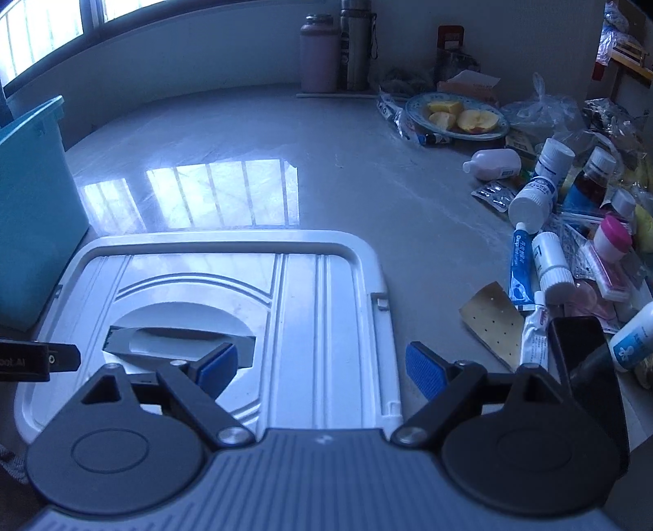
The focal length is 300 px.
If you measured straight from the dark phone @ x=579, y=347 to the point at x=429, y=116 with a ruler, what would you get?
A: 46.1 cm
B: 97.5 cm
C: 205.9 cm
A
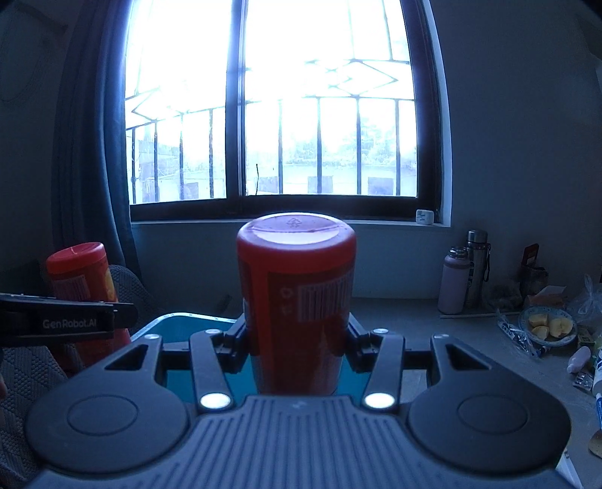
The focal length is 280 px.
If you measured straight from the worktop @ x=433, y=320 to the point at x=259, y=355 with a ruler, what would you get?
A: 72.5 cm
B: 113.6 cm
A
